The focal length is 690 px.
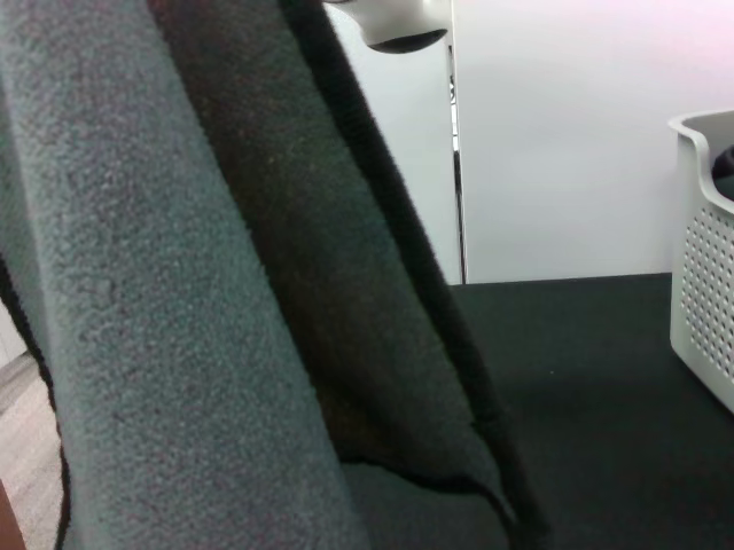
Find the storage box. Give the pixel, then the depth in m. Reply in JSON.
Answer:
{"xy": [701, 252], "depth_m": 0.493}

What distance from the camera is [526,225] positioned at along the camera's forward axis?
0.70 m

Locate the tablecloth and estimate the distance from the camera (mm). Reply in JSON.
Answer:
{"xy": [572, 345], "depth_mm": 592}

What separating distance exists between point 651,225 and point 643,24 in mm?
189

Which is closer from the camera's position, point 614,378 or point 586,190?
point 614,378

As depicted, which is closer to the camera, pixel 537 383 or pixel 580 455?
pixel 580 455

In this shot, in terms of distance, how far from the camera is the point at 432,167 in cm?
68.3

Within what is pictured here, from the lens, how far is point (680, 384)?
529mm

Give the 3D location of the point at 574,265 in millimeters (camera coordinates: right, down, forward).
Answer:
(203, -12, 710)

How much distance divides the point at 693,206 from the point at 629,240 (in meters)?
0.20

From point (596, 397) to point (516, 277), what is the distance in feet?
0.72

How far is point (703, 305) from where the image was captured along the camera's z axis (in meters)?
0.50

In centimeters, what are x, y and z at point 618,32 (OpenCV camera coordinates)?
(21.7, -21.8, 62.5)

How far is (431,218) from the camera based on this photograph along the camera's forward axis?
704mm

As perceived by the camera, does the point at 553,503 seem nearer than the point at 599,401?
Yes

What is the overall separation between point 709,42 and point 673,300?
0.813 ft

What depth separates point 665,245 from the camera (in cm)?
69.6

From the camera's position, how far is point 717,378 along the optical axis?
49.6cm

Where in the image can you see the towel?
(173, 299)

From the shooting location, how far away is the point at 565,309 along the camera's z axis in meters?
0.65
